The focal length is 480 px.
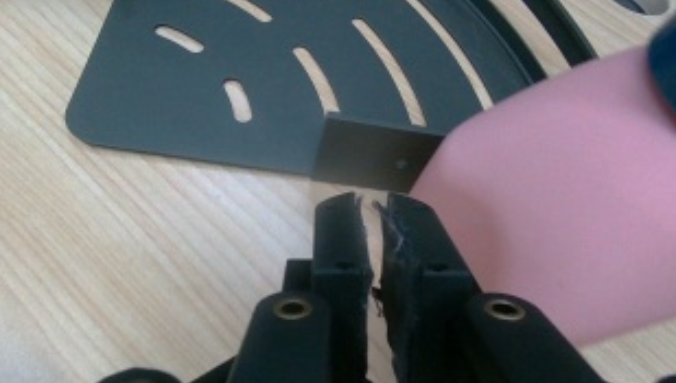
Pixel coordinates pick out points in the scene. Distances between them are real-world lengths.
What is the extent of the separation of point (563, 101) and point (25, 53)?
0.701 ft

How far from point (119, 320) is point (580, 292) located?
0.455ft

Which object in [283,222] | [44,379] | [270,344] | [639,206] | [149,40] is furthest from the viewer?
[149,40]

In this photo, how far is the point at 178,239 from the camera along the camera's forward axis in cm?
17.5

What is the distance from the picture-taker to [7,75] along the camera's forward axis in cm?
19.7

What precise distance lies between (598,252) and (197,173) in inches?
5.65

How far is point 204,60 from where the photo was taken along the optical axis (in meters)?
0.221

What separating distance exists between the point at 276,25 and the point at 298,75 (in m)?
0.035

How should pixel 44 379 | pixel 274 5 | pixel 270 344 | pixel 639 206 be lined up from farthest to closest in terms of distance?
pixel 274 5
pixel 44 379
pixel 639 206
pixel 270 344

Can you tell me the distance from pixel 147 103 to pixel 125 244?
0.211 feet

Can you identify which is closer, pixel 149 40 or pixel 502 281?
pixel 502 281

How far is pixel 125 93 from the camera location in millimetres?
202

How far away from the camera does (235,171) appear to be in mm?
194

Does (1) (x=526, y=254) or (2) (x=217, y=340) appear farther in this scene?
(2) (x=217, y=340)

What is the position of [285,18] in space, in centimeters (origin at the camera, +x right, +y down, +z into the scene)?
(-2.7, -8.8, 24.6)

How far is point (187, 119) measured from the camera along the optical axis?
20.1cm

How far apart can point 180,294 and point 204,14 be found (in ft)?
0.471

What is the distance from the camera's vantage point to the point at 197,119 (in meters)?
0.202

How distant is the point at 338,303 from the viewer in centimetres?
7.8

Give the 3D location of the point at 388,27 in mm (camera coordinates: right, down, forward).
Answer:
(26, -87, 257)

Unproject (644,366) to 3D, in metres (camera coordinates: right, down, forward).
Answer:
(0.119, 0.068, 0.185)

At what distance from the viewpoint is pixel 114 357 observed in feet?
0.489

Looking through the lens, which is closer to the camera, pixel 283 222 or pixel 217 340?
pixel 217 340
